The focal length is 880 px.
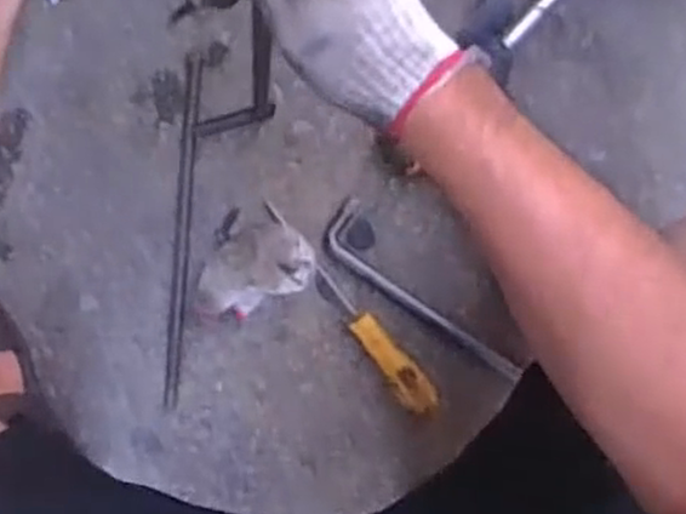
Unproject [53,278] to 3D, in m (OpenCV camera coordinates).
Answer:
(-0.290, 0.021, 0.859)

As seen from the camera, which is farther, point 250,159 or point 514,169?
point 250,159

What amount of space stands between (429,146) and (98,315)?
0.55 m

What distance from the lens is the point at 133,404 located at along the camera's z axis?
34.06 inches

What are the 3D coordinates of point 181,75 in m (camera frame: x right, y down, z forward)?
(-0.155, -0.171, 0.841)

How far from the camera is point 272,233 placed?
82.1 cm

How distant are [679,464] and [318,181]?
531 mm

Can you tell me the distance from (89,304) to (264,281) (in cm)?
19.0

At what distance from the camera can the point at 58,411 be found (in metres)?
0.86

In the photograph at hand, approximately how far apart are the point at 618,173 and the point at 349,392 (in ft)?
1.07

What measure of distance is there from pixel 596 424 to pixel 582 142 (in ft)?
1.62

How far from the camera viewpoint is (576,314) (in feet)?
1.29

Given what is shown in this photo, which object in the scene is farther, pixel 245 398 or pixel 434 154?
pixel 245 398

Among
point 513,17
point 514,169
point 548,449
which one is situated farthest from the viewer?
point 513,17

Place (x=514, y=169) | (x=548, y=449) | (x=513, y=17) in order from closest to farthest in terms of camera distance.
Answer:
(x=514, y=169), (x=548, y=449), (x=513, y=17)

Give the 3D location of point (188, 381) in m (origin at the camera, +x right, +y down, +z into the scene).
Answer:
(-0.155, 0.124, 0.861)

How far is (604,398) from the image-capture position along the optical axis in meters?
0.40

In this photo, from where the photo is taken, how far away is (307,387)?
34.11 inches

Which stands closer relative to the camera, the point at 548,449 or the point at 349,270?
the point at 548,449

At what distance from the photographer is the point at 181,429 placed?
0.87 metres

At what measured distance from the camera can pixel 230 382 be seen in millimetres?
860

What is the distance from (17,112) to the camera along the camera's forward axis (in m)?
0.85

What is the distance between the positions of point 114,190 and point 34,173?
8.2cm
